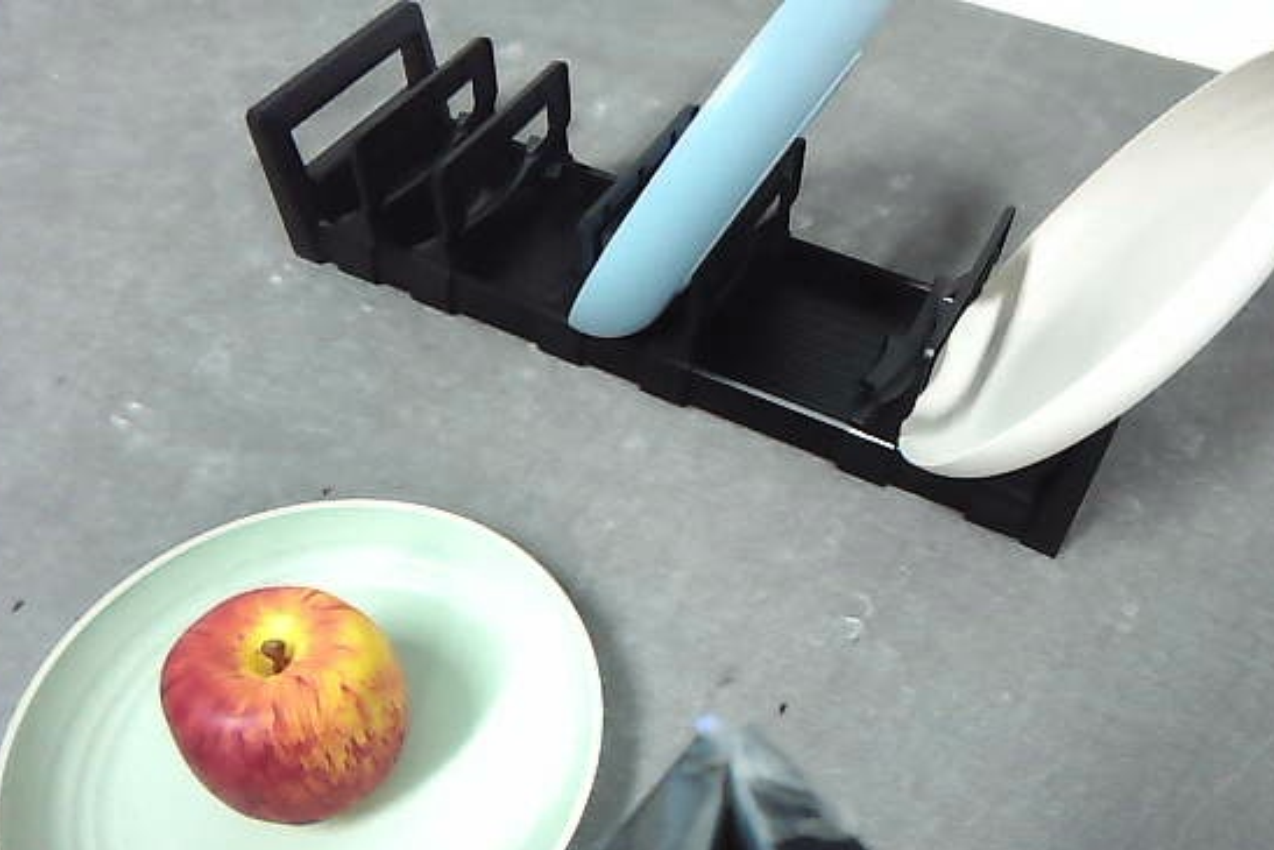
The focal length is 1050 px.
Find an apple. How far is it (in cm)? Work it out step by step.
Position in the image: (282, 685)
Edge pixels: (234, 597), (341, 811)
Size in pixels = sqrt((341 - 234)^2 + (811 - 597)^2) = 239 px
True size: about 7.7 cm
Distance = focal length * true size / size in pixels = 1050 * 7.7 / 239 = 33.8 cm
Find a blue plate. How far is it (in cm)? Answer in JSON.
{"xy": [800, 57], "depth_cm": 34.2}
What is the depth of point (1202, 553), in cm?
44.7
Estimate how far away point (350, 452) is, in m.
0.46
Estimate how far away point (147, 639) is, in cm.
38.2
